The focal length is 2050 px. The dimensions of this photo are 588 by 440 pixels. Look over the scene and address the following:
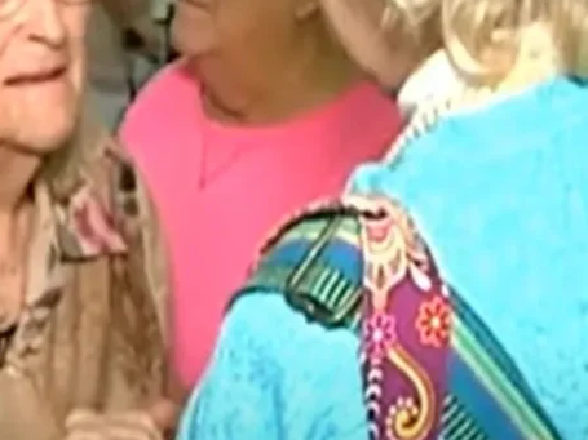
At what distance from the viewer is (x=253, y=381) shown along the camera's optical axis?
126cm

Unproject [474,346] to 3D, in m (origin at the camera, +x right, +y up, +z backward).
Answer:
(0.11, -0.08, -1.25)

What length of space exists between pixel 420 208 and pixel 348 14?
0.60ft

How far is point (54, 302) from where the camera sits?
204 cm

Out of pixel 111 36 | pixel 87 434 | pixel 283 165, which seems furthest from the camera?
pixel 111 36

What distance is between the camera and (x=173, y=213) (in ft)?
8.18

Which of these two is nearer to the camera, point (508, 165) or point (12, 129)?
point (508, 165)

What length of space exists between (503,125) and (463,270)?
0.10 m

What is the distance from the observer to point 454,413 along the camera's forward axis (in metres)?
1.24

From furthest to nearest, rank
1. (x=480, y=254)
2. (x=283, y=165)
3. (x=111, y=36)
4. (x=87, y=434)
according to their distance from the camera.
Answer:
(x=111, y=36) > (x=283, y=165) > (x=87, y=434) > (x=480, y=254)

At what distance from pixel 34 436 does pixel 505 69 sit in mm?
842

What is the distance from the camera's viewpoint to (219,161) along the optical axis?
8.32 ft

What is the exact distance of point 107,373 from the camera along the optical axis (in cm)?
208

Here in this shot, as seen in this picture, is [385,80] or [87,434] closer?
[385,80]

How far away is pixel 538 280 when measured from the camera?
1.26 m

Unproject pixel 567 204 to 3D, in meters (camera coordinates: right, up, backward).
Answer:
(0.17, 0.01, -1.28)

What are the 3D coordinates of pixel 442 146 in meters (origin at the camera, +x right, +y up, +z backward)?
(0.09, 0.05, -1.29)

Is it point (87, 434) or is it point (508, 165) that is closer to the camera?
point (508, 165)

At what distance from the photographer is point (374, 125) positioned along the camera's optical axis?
255cm

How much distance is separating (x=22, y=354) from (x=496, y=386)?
85cm

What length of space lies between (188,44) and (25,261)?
62 cm

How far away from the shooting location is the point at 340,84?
2.58 meters

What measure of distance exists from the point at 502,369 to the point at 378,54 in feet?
0.82
